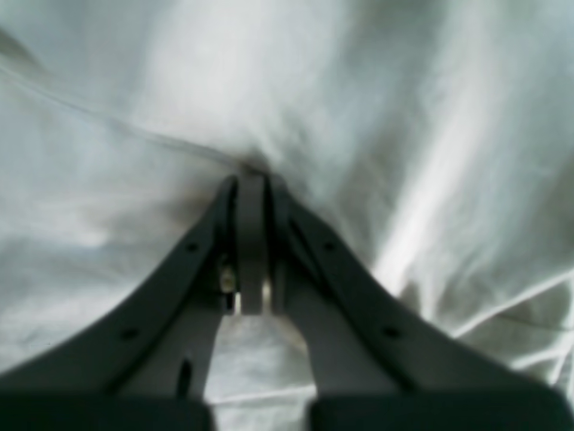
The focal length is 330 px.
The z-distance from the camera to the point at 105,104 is 108 millimetres.
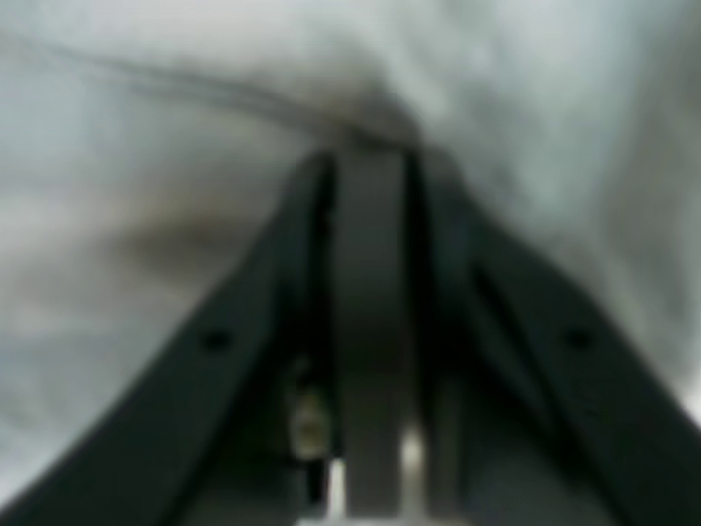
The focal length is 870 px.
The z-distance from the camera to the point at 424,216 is 100 millimetres.
